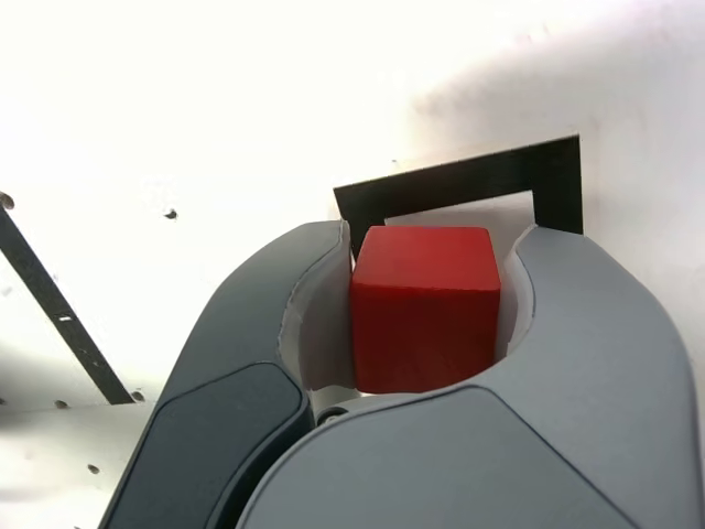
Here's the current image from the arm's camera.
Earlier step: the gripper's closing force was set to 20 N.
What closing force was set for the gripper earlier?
The closing force was set to 20 N.
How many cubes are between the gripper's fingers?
One cube.
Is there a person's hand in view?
No, there is no hand in view.
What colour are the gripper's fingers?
The gripper's fingers are grey.
How far is the red cube @ (x=424, y=306) from me, looking through this camera? (Unit: millimeters) Just the number.
113
Straight-line distance, the red cube @ (x=424, y=306) to the strip @ (x=54, y=313)? (Unit: millimeters) Just the number.
236
